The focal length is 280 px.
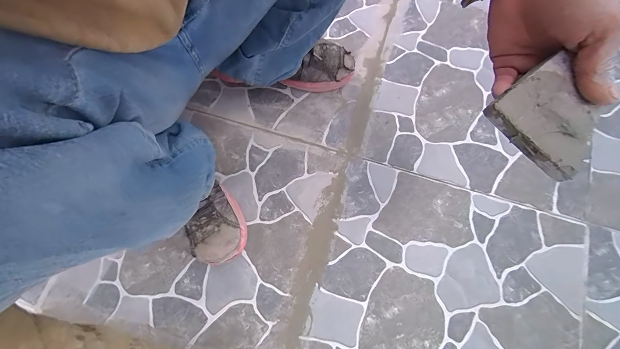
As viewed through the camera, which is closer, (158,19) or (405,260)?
(158,19)

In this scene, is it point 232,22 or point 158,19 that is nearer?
point 158,19

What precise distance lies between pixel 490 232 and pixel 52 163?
21.28 inches

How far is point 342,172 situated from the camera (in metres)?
0.496

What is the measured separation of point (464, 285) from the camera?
0.435m

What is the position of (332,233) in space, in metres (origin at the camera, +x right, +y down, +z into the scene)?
(0.037, 0.098, 0.462)

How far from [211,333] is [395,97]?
0.513 metres

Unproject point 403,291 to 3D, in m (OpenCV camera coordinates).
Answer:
(0.145, 0.182, 0.432)

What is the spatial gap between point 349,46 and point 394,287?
472 millimetres

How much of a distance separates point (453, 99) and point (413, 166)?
16.0 centimetres

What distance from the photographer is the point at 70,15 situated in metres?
0.161

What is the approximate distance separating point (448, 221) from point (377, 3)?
48.3 cm

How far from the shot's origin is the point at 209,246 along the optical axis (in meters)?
0.425

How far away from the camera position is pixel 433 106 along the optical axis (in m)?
0.526

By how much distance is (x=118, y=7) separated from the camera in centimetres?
18.7

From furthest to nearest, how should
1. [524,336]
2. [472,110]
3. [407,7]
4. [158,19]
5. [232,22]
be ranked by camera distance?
[407,7]
[472,110]
[524,336]
[232,22]
[158,19]

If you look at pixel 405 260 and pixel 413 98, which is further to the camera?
pixel 413 98

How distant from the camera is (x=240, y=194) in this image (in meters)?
0.488

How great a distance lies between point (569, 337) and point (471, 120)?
0.364 m

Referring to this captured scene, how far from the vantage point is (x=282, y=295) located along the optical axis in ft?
1.430

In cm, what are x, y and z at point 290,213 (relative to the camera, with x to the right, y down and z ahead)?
(-3.3, 6.7, 47.4)

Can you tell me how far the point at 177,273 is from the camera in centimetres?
45.2

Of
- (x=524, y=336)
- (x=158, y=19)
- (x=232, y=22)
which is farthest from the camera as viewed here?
(x=524, y=336)
